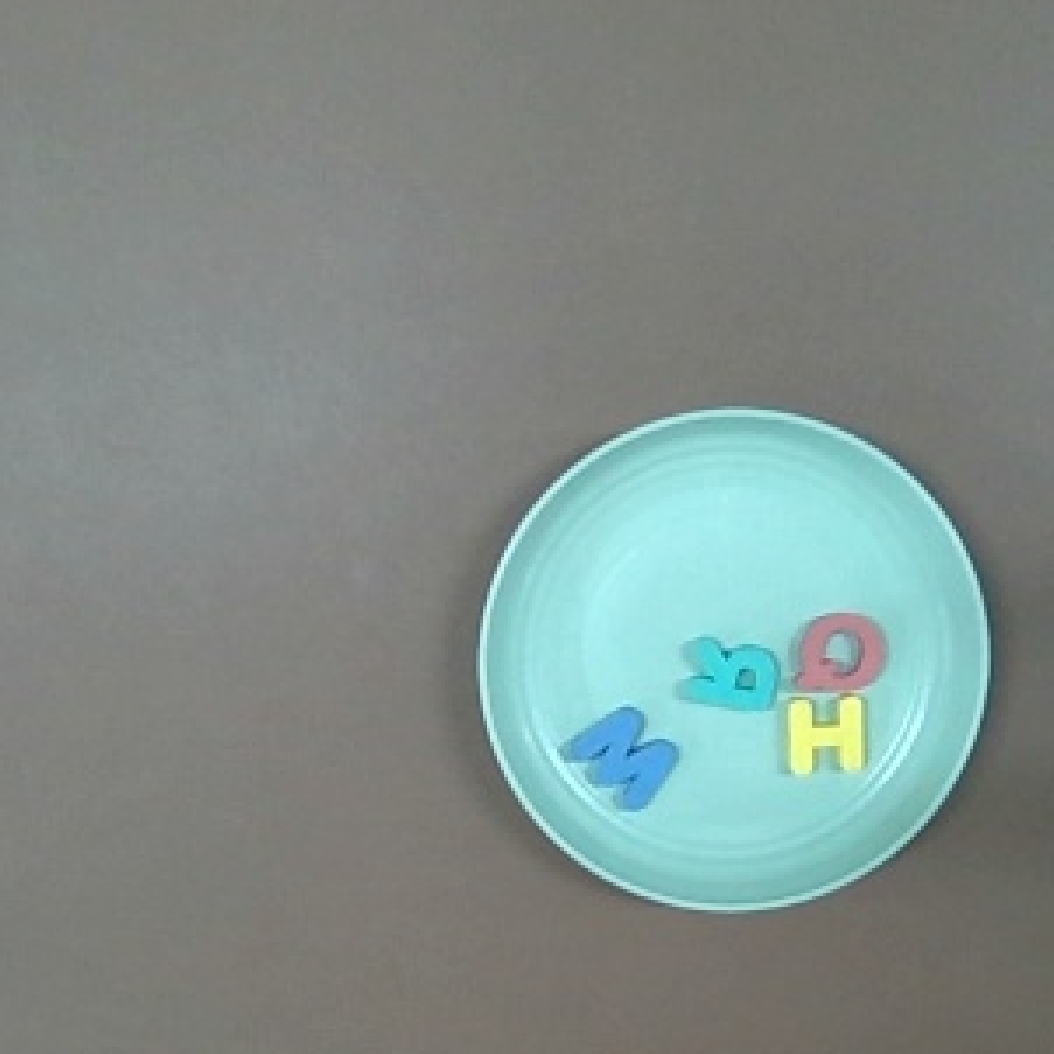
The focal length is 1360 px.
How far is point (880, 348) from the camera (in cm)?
53.2
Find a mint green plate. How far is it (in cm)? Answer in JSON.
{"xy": [716, 523], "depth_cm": 54.2}
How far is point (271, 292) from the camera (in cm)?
54.2
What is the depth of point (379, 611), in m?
0.563
